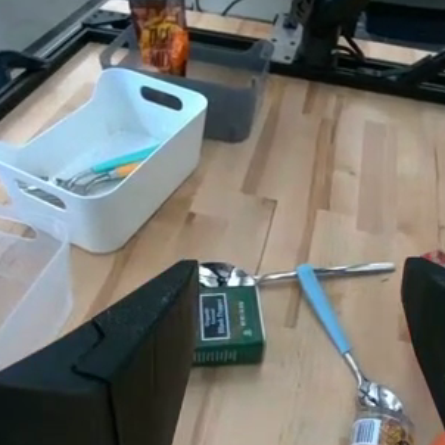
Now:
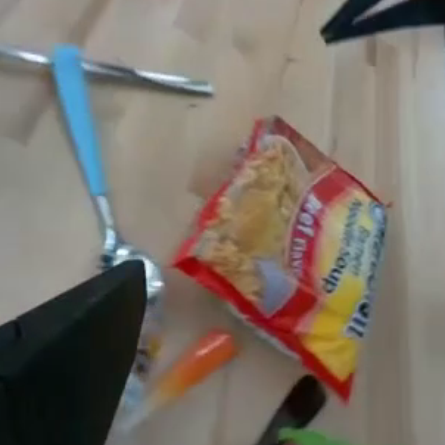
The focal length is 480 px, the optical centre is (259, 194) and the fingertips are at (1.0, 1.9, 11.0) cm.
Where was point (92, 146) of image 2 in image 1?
[333, 322]
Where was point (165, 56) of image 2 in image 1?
[357, 251]
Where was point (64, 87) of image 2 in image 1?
[307, 289]
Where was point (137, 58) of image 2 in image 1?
[341, 258]
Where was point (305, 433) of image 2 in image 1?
out of view
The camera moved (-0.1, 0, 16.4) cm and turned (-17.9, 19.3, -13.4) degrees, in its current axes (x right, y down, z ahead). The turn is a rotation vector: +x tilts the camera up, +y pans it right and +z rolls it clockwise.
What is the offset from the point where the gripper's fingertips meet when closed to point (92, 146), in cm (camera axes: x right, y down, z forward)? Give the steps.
Match in image 1: (333, 322)
Lens distortion: small
Corrected for the turn = (333, 322) rotated by (17.9, -19.3, 13.4) degrees = (156, 164)
Disparity in x = 156 − 92 = 64 px
Pixels from centre = 156 − 259 = -103 px
Depth = (focal length × move right − pixels from centre × move ahead) / disparity = (480 × (-0.1) − (-103) × 16.4) / 64 = (-48 − (-1689.2)) / 64 = 1641.2 / 64 = 25.6 cm
Right of the camera = (x − centre x) × depth / focal length = (92 − 259) × 25.6 / 480 = -8.9 cm
Down from the camera = (y − centre y) × depth / focal length = (146 − 194) × 25.6 / 480 = -2.6 cm
Offset = (right, down, depth) − fingertips = (-8.9, -2.6, 25.6) − (1.0, 1.9, 11.0) = (-9.9, -4.5, 14.6) cm
Would the fingertips close on that exact spot? no
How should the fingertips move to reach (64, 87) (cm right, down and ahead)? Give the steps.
Match in image 1: (307, 289)
Lens distortion: small
Corrected for the turn = (307, 289) rotated by (17.9, -19.3, 13.4) degrees = (138, 127)
Disparity in x = 138 − 64 = 74 px
Pixels from centre = 138 − 259 = -121 px
Depth = (focal length × move right − pixels from centre × move ahead) / disparity = (480 × (-0.1) − (-121) × 16.4) / 74 = (-48 − (-1984.4)) / 74 = 1936.4 / 74 = 26.2 cm
Right of the camera = (x − centre x) × depth / focal length = (64 − 259) × 26.2 / 480 = -10.6 cm
Down from the camera = (y − centre y) × depth / focal length = (87 − 194) × 26.2 / 480 = -5.8 cm
Offset = (right, down, depth) − fingertips = (-10.6, -5.8, 26.2) − (1.0, 1.9, 11.0) = (-11.6, -7.7, 15.2) cm
Would the fingertips close on that exact spot? no
